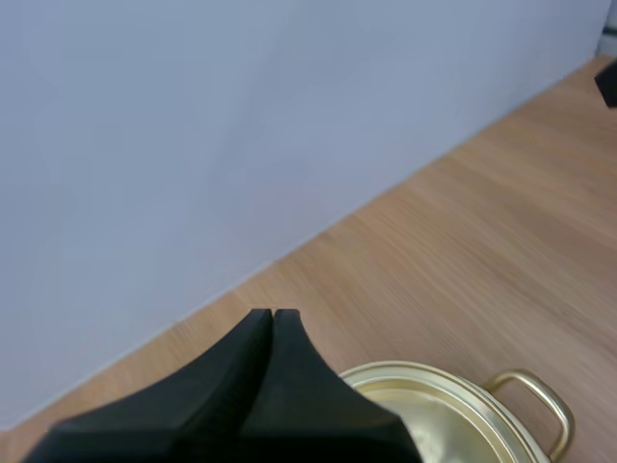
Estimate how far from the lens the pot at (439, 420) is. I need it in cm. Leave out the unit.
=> 25.4
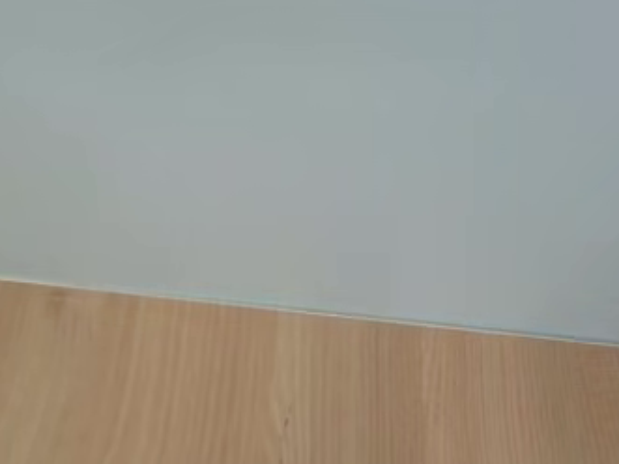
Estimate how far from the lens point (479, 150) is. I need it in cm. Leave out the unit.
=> 33.3
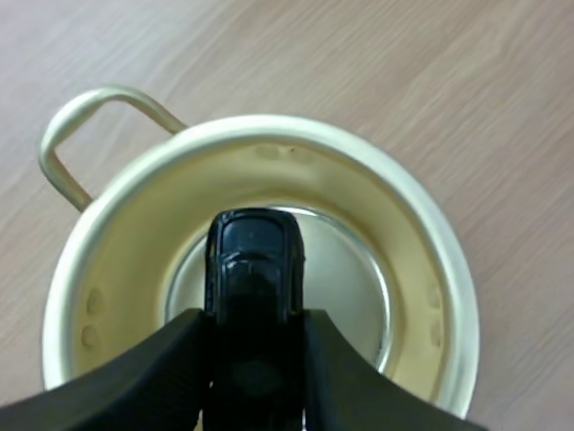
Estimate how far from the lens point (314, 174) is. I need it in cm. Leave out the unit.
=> 17.1
